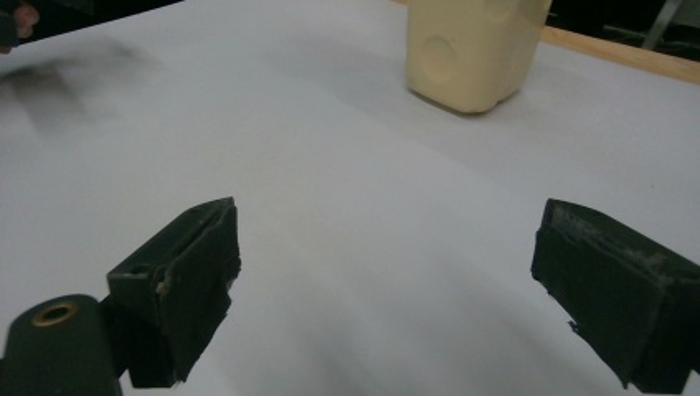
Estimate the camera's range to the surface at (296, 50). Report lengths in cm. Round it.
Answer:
About 38 centimeters from the camera.
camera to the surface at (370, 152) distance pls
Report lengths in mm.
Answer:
Around 258 millimeters.
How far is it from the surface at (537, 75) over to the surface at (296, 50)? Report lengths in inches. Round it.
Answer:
Around 9 inches.
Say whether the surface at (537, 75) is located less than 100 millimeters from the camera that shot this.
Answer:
no
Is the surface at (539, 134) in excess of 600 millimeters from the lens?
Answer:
no
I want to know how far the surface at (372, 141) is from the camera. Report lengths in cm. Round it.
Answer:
The depth is 27 centimeters.
